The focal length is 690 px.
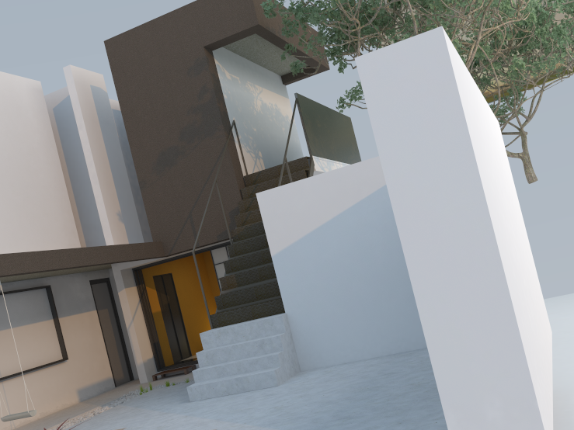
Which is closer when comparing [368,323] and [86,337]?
[368,323]

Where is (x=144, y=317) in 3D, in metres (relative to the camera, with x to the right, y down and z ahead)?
(-2.59, 1.87, 12.30)

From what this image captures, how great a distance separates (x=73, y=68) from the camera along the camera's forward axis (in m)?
12.4

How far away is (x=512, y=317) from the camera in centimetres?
354

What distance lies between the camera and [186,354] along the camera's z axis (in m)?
13.3

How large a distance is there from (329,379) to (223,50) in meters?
6.68

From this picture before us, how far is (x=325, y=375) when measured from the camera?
749cm

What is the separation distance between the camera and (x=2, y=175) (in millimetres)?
11204

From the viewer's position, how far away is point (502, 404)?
3.56 meters

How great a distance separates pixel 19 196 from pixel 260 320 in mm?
5442

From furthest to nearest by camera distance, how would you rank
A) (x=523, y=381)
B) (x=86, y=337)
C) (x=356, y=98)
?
(x=86, y=337) → (x=356, y=98) → (x=523, y=381)

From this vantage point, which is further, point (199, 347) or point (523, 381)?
point (199, 347)

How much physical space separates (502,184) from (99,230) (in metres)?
9.45

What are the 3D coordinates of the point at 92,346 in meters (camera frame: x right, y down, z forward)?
(-3.46, 2.34, 12.04)

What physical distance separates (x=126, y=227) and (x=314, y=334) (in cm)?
563

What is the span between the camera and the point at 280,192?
328 inches

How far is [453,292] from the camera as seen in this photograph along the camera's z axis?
3.65 metres

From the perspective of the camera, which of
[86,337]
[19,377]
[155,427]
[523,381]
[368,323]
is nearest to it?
[523,381]

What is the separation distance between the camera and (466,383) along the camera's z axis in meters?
3.63

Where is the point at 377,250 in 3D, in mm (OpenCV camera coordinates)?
(1046, 409, 7901)

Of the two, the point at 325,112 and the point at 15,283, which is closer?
the point at 15,283

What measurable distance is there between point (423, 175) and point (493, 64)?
1163 centimetres

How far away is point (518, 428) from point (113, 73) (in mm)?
9774
